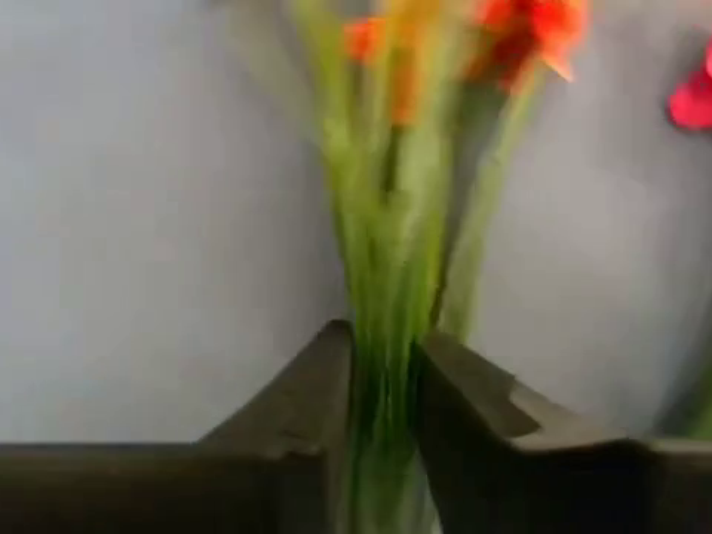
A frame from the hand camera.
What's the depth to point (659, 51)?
12.9 centimetres.
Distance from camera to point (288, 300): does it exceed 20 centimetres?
Nope.
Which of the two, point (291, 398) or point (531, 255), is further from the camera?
Point (531, 255).
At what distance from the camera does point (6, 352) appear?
11.8 centimetres.
